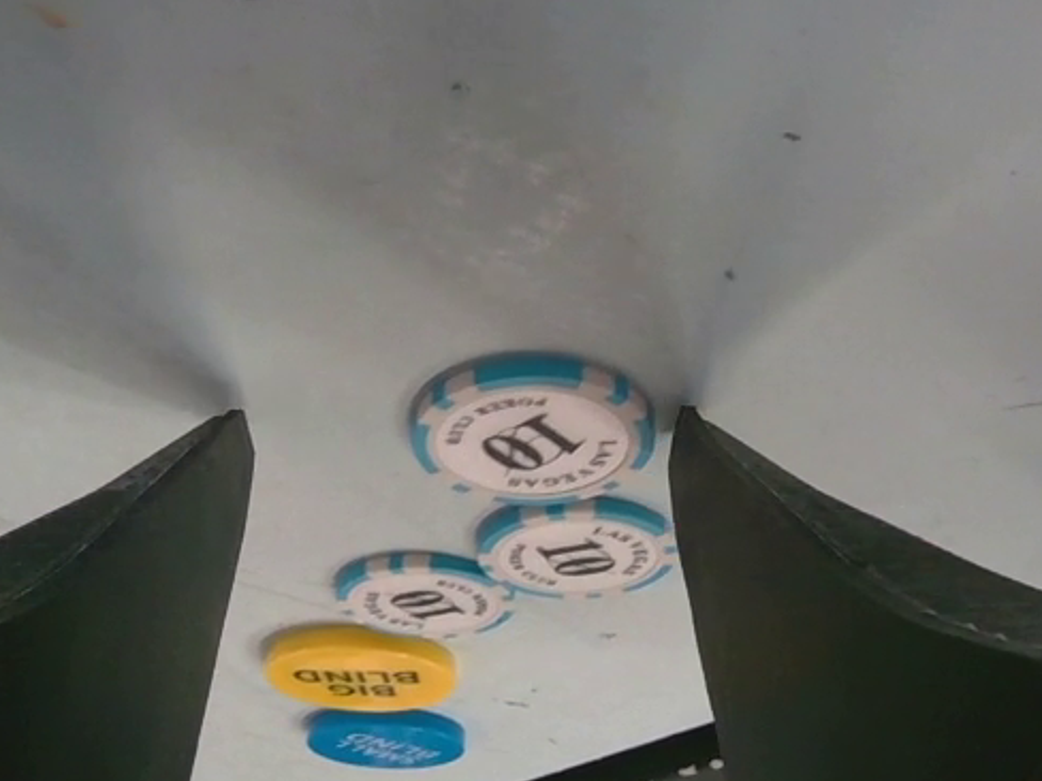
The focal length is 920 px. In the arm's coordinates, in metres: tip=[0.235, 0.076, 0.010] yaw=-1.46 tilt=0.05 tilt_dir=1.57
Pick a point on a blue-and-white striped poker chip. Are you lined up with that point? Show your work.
Blue-and-white striped poker chip: at (530, 425)
Where the gripper would land: (457, 429)
Offset right in the image ≈ 0.012 m
Offset up in the image ≈ 0.001 m
Image right, in the arm's axes = (cos(yaw), sin(yaw)) = (cos(-1.46), sin(-1.46)) = (0.111, -0.994)
Image up, in the arm's axes = (-sin(yaw), cos(yaw)) = (0.994, 0.111)
Move = offset right × image right + offset up × image up = 0.012 × (0.111, -0.994) + 0.001 × (0.994, 0.111) = (0.002, -0.012) m
Goal = tip + move = (0.235, 0.076) + (0.002, -0.012) = (0.237, 0.064) m
Distance to move = √(0.002² + (-0.012)²) = 0.012 m
Lined up (within 0.02 m)? 0.012 < 0.02, so yes
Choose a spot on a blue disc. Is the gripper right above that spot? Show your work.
Blue disc: at (361, 739)
Where the gripper would land: (457, 429)
Offset right in the image ≈ -0.029 m
Offset up in the image ≈ -0.173 m
Image right, in the arm's axes = (cos(yaw), sin(yaw)) = (cos(-1.46), sin(-1.46)) = (0.111, -0.994)
Image up, in the arm's axes = (-sin(yaw), cos(yaw)) = (0.994, 0.111)
Move = offset right × image right + offset up × image up = -0.029 × (0.111, -0.994) + (-0.173) × (0.994, 0.111) = (-0.175, 0.010) m
Goal = tip + move = (0.235, 0.076) + (-0.175, 0.010) = (0.060, 0.086) m
Distance to move = √((-0.175)² + 0.010²) = 0.175 m
Lined up (within 0.02 m)? 0.175 ≥ 0.02, so no
